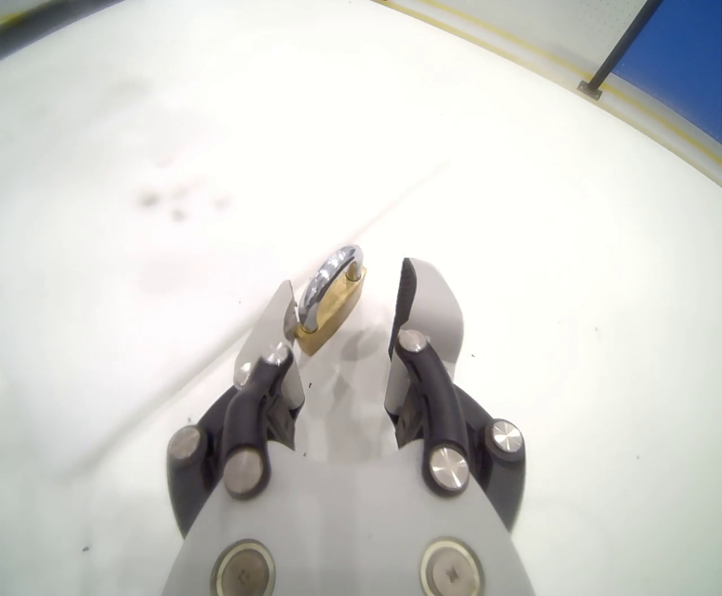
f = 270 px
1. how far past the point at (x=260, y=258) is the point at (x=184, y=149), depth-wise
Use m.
Just about 0.031 m.
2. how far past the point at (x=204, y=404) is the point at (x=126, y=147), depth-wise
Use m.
Just about 0.062 m.
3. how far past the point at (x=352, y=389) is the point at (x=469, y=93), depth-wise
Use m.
Just about 0.118 m.
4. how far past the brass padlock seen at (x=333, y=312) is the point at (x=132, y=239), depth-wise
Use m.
Just about 0.034 m.
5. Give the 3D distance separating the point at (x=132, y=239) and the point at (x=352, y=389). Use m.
0.161 m
